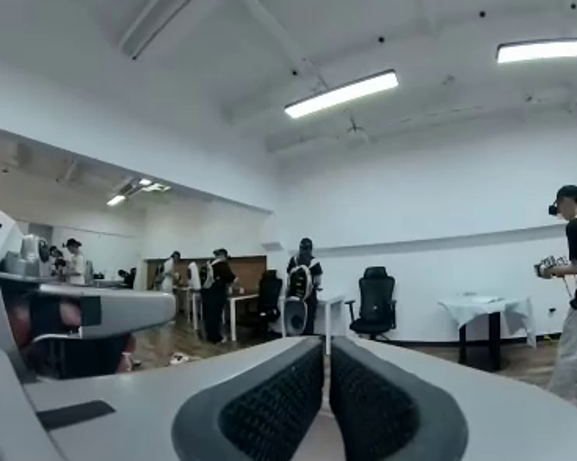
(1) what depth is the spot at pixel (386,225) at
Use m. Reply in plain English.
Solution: Roughly 3.43 m from the viewpoint.
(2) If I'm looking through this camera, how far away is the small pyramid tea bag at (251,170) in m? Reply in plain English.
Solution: This photo doesn't show any small pyramid tea bag.
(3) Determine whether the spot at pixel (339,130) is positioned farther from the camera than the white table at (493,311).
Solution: Yes
